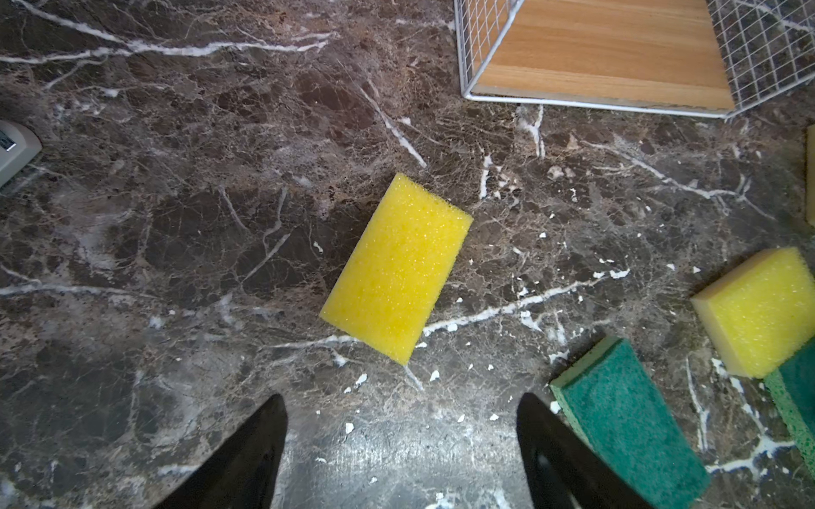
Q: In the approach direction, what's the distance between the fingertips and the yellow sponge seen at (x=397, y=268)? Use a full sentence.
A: Along where the gripper points, the separation between its tips and the yellow sponge seen at (x=397, y=268) is 115 mm.
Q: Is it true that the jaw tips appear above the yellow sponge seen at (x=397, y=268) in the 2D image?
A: No.
